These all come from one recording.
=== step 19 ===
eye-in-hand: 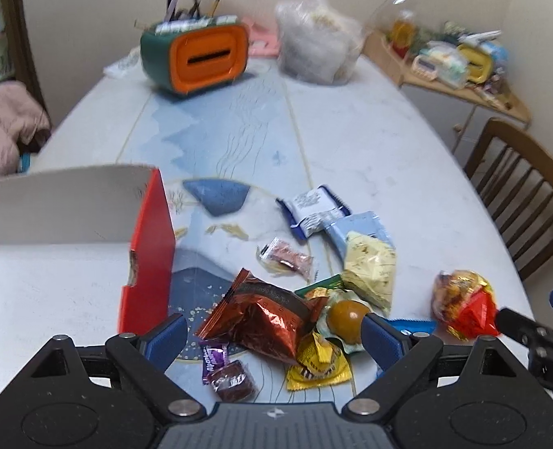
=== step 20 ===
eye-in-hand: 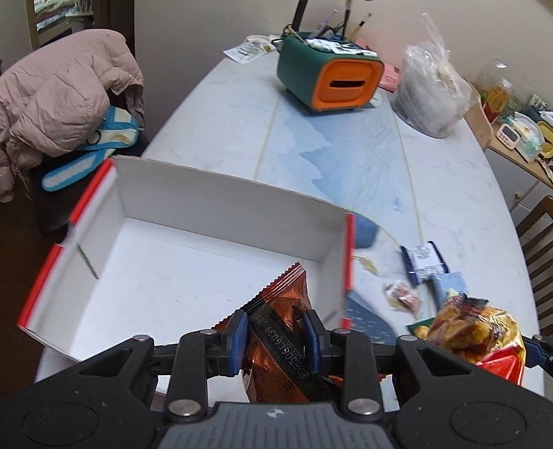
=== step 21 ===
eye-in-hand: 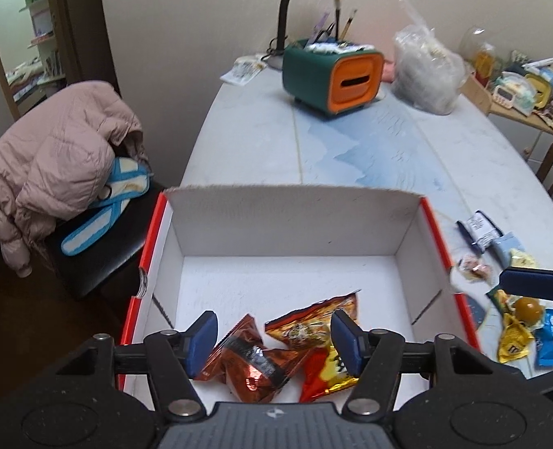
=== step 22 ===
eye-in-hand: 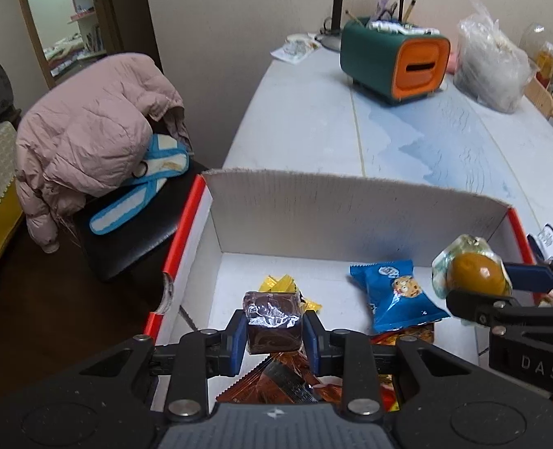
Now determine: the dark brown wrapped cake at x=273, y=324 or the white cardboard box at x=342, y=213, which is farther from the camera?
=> the white cardboard box
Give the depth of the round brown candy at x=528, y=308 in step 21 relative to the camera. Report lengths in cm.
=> about 28.3 centimeters
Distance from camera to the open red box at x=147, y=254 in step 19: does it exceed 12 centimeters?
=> yes
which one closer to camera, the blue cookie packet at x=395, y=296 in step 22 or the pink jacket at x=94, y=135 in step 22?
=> the blue cookie packet
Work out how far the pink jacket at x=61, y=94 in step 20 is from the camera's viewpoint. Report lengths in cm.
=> about 64.9 centimeters
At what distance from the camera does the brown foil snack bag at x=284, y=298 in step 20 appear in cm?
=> about 14.8 centimeters
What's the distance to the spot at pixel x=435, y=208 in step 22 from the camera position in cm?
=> about 24.0 centimeters
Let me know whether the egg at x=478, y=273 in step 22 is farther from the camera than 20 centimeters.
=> no
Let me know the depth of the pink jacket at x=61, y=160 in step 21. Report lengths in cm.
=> about 66.6 centimeters
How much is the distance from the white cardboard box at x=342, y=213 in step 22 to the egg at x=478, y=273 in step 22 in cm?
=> about 13.0 centimeters
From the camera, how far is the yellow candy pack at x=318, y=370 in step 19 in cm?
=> about 22.6 centimeters
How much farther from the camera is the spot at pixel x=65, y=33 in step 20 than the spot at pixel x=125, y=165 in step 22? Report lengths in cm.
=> 135.5 centimeters
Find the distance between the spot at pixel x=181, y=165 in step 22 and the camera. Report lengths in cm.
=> about 86.6 centimeters
